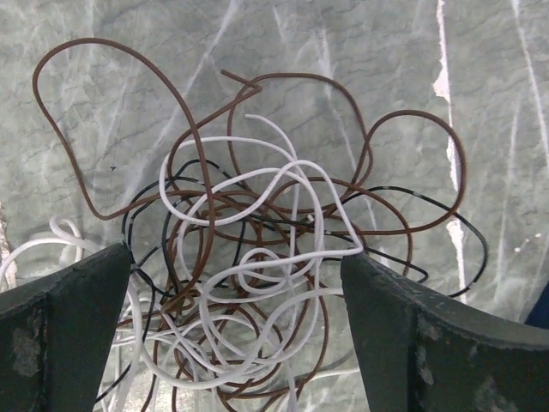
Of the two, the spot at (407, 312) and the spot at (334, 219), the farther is the spot at (334, 219).
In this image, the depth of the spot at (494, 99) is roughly 188 mm.
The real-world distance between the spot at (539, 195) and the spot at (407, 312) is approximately 151 mm.
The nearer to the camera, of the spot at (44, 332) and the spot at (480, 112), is the spot at (44, 332).
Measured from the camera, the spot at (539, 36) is 188 mm away.
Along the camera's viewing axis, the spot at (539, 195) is 195 mm out.
